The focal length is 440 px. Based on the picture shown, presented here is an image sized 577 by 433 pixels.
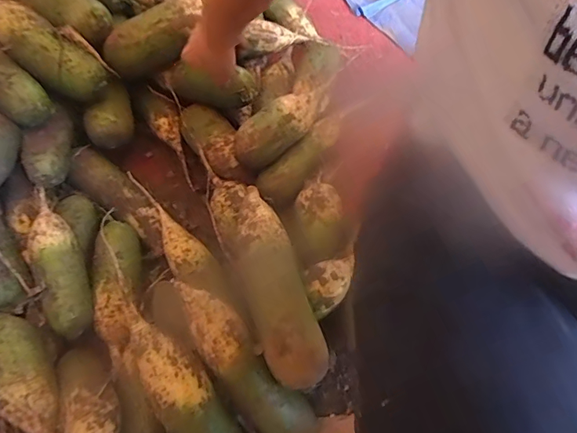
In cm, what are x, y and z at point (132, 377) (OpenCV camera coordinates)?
(-18.8, 19.4, 53.3)

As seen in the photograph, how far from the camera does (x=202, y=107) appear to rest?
2.288 ft

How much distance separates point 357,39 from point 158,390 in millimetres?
694

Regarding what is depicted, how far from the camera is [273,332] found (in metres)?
0.49

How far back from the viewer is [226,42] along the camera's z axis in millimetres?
478

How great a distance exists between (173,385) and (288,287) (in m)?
0.16

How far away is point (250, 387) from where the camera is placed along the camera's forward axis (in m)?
0.50

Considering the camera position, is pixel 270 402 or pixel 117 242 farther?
pixel 117 242

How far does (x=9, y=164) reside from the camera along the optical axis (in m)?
0.58

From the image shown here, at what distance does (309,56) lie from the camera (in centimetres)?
73.1

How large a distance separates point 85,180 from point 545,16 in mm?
632

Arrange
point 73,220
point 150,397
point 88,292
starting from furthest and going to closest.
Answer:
point 73,220
point 88,292
point 150,397

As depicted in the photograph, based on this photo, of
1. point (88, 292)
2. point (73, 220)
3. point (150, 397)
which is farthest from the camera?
point (73, 220)

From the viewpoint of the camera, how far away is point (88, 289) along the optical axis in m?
0.55

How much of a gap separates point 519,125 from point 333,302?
15.75 inches

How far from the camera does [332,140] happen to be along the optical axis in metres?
0.68

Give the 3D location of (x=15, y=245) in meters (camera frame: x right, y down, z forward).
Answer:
(-0.374, 0.040, 0.607)

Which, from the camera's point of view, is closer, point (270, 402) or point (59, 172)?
point (270, 402)

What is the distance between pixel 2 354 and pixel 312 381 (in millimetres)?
339

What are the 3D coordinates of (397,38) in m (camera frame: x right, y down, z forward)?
(0.206, -0.338, 0.840)

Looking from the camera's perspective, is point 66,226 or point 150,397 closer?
point 150,397

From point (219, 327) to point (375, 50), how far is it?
580mm

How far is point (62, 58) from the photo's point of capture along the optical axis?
0.58m
